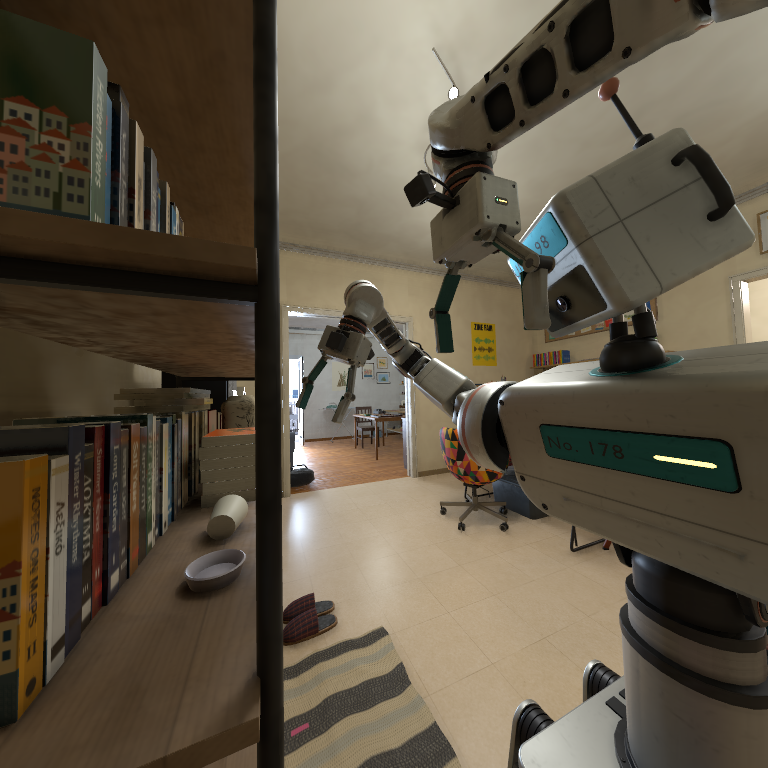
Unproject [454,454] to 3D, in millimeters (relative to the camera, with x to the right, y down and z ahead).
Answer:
(619, 619, 2497)

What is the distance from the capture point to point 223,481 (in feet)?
2.127

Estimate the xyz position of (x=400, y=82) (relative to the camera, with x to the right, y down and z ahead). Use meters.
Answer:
(0.100, -1.821, 1.718)

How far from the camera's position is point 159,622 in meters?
0.307

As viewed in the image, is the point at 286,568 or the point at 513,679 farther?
the point at 286,568

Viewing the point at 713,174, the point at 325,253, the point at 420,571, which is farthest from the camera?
the point at 325,253

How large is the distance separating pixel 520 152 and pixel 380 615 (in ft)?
10.877

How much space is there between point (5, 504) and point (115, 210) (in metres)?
0.286

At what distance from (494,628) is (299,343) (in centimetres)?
714.8

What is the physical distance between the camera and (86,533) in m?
0.304

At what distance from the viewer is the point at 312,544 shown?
223.9 cm

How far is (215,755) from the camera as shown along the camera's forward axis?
0.661 ft

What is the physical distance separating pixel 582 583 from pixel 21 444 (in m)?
2.384

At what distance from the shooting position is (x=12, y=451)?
258mm

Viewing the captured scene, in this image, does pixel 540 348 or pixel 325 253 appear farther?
pixel 540 348

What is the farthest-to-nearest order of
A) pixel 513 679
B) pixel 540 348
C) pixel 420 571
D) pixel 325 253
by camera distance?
1. pixel 540 348
2. pixel 325 253
3. pixel 420 571
4. pixel 513 679

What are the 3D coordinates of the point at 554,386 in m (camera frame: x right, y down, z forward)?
(0.262, 0.004, 0.437)

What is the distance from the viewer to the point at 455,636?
135.2 centimetres

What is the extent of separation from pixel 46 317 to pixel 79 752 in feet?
1.345

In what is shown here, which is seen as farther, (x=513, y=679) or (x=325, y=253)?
(x=325, y=253)

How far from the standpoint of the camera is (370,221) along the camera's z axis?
120.94 inches

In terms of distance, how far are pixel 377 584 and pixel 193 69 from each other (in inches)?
84.89

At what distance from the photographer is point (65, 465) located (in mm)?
266
